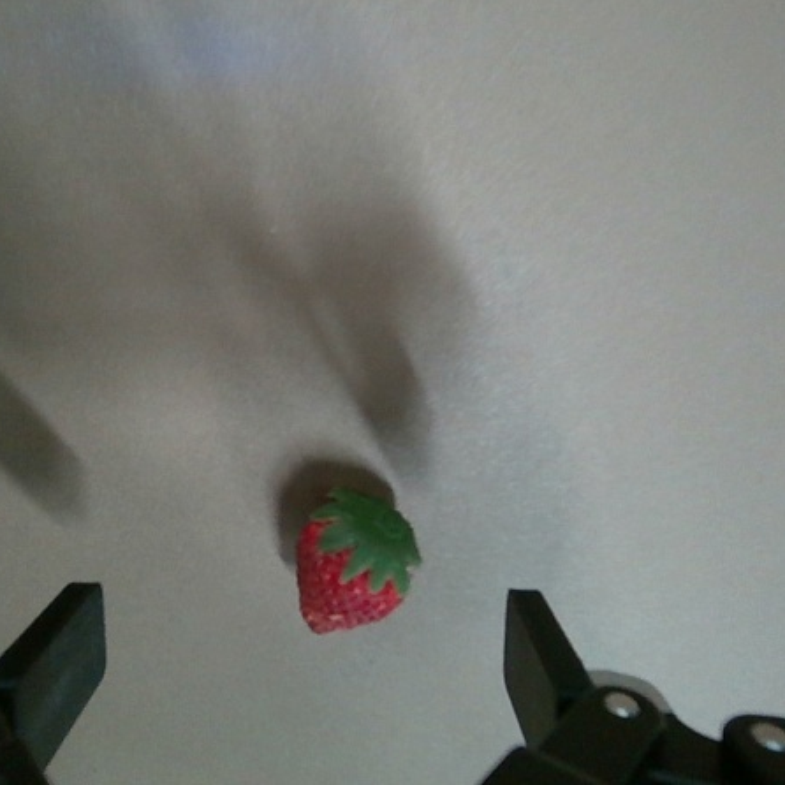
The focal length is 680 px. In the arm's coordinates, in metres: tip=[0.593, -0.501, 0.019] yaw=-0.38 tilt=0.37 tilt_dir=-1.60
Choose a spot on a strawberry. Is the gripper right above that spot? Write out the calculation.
Strawberry: pixel (356, 548)
Going straight down, the gripper lands at: (305, 621)
Error right in the picture ≈ 0.013 m
Error up in the picture ≈ 0.020 m
Picture right, in the arm's axes = (cos(yaw), sin(yaw)) = (cos(-0.38), sin(-0.38)) = (0.929, -0.371)
Picture up, in the arm's axes = (-sin(yaw), cos(yaw)) = (0.371, 0.929)
Move = error right * picture right + error up * picture up = 0.013 * (0.929, -0.371) + 0.020 * (0.371, 0.929) = (0.019, 0.014) m
New position = tip + move = (0.593, -0.501) + (0.019, 0.014) = (0.612, -0.487) m
Length of the move = sqrt(0.019^2 + 0.014^2) = 0.024 m
Lined up (within 0.02 m)? 0.024 >= 0.02, so no
